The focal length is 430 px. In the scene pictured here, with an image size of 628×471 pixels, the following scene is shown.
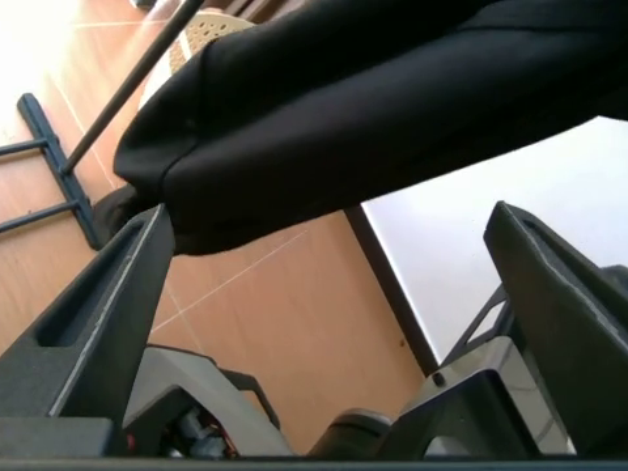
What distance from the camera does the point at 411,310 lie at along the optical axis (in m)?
1.687

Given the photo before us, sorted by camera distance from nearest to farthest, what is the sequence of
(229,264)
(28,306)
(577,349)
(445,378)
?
(577,349)
(445,378)
(28,306)
(229,264)

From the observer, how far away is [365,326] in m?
1.613

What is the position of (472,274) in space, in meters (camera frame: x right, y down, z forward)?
(0.545, 0.133, 1.479)

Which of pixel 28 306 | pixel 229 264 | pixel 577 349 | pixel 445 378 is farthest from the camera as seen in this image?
pixel 229 264

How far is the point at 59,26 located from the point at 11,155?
396 millimetres

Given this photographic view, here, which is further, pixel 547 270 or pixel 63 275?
pixel 63 275

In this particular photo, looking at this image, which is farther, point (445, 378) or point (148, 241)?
point (445, 378)

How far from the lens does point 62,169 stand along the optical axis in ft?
3.117

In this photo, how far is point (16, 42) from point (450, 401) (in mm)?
1206

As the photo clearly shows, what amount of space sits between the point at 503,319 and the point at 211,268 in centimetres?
91.3

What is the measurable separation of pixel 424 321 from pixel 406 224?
1.343 feet

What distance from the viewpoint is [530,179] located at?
4.106 feet

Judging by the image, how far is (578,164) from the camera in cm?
116.6

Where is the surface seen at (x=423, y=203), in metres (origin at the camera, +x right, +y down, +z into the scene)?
(0.376, -0.111, 1.485)

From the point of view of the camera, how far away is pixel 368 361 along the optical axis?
5.165ft

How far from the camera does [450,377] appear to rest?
40.3cm

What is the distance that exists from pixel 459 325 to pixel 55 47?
154.2 centimetres

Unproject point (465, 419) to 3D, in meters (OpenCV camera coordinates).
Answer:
(0.136, 0.166, 0.385)

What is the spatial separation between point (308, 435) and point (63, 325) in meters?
1.306

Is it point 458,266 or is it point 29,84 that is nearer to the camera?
point 29,84

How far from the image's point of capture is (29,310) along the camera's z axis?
2.867 feet

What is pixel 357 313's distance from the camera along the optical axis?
1.603m
